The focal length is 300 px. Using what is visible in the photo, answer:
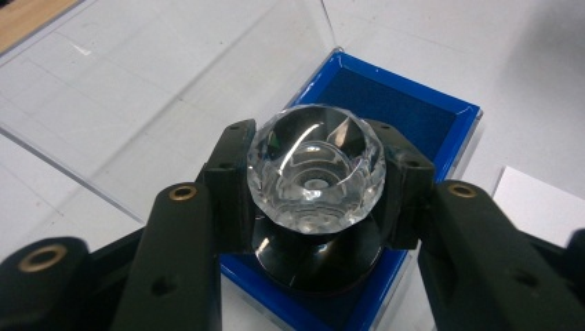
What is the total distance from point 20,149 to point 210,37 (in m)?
0.14

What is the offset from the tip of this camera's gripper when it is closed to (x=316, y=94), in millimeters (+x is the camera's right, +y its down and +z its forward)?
(8, -34, 53)

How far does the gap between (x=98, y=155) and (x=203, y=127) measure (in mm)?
62

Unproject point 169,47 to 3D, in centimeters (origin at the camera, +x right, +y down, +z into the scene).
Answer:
(-8.8, -8.4, 21.1)

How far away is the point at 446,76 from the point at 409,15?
6.0 centimetres

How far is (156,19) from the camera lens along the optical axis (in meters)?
0.23

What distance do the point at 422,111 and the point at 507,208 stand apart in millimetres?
60

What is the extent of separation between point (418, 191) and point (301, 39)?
159mm

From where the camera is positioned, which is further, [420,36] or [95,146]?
[420,36]

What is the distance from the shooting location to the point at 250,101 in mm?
182

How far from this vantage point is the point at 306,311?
112 mm

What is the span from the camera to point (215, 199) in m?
0.08

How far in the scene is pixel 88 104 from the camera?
19.1cm

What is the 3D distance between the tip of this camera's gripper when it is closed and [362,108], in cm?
6.2

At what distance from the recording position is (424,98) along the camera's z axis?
155 millimetres

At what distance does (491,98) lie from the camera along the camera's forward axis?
0.17 metres

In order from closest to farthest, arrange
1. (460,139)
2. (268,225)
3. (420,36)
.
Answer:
(268,225)
(460,139)
(420,36)

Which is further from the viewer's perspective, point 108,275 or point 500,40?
point 500,40

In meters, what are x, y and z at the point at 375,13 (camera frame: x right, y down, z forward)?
(0.059, -0.109, 0.212)

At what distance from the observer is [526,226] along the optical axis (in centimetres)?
13.5

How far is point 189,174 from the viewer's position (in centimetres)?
16.1

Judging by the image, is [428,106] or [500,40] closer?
[428,106]

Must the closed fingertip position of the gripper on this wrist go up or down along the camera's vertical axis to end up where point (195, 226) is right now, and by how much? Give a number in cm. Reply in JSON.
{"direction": "down", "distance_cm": 1.8}

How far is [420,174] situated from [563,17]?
0.695ft

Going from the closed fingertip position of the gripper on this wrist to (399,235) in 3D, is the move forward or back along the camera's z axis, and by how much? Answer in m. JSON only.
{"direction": "back", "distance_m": 0.020}

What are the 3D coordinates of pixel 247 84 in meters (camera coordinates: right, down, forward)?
(-0.029, -0.051, 0.189)

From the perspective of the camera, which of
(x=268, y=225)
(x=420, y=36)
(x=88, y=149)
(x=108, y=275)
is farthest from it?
(x=420, y=36)
